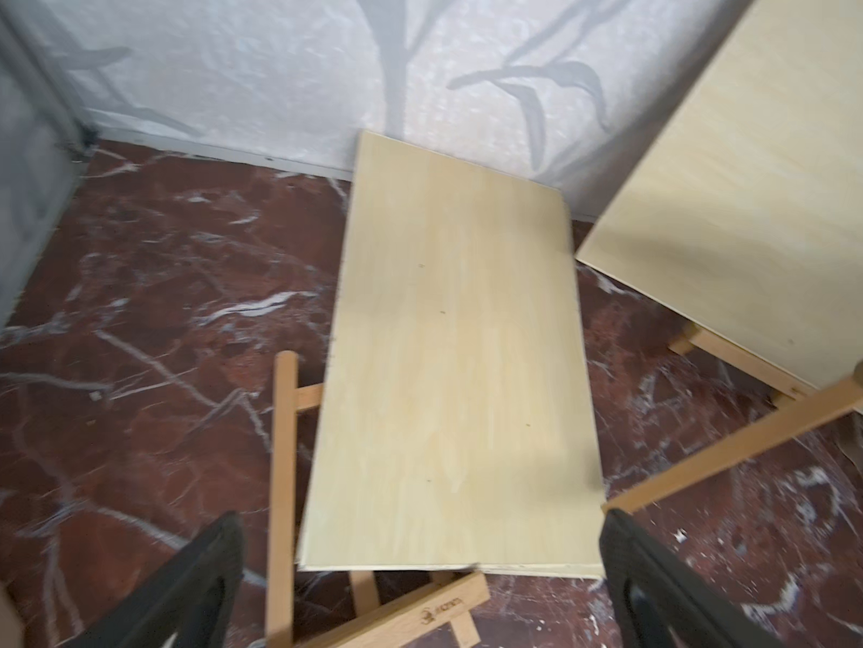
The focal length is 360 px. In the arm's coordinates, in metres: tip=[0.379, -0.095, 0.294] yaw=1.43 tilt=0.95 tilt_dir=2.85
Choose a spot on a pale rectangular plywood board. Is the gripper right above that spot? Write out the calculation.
Pale rectangular plywood board: pixel (456, 365)
Spot straight below the gripper: (364, 521)
Error right in the image ~ 0.086 m
Error up in the image ~ 0.135 m
Image right, in the arm's axes = (cos(yaw), sin(yaw)) = (cos(1.43), sin(1.43)) = (0.140, 0.990)
Image up, in the arm's axes = (-sin(yaw), cos(yaw)) = (-0.990, 0.140)
Move = error right * image right + error up * image up = 0.086 * (0.140, 0.990) + 0.135 * (-0.990, 0.140) = (-0.122, 0.104) m
New position = tip + move = (0.379, -0.095) + (-0.122, 0.104) = (0.257, 0.009) m
Distance to move = sqrt((-0.122)**2 + 0.104**2) = 0.160 m
Lined up (within 0.02 m)? 0.160 >= 0.02, so no
